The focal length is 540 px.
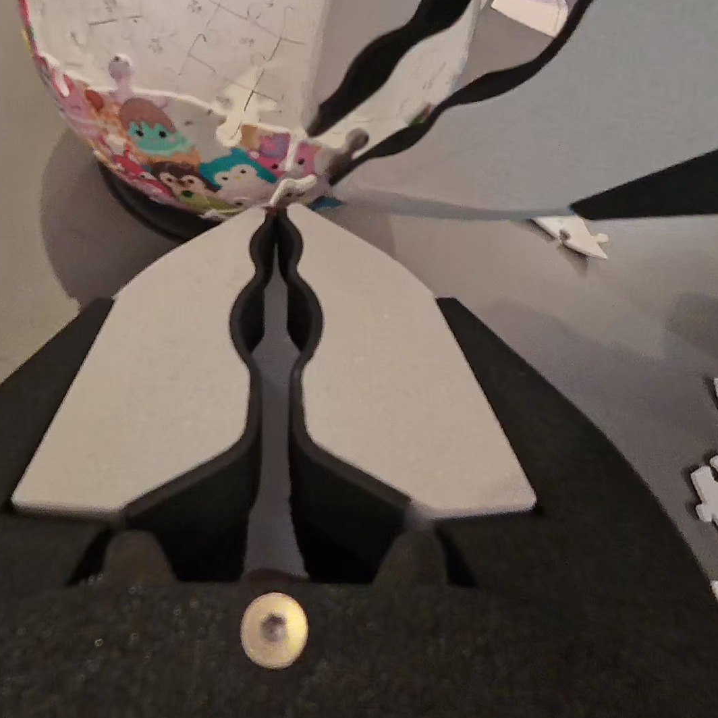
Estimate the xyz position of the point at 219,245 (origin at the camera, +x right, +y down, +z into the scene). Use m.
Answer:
(-0.029, -0.023, 0.103)

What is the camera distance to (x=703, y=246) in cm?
29.3

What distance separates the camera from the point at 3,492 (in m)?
0.06

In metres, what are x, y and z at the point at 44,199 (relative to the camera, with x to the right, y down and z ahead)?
(-0.109, -0.055, 0.167)

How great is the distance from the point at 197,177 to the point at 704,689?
11.6 cm

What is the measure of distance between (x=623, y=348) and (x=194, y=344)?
0.685 feet

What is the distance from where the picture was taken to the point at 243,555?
160 millimetres

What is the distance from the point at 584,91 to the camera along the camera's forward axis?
0.252 ft

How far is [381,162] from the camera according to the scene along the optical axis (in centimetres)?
10.3

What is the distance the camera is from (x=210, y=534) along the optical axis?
0.252 ft

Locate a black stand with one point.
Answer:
[140,208]

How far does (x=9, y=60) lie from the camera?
0.18 m

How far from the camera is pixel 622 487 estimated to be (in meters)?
0.07
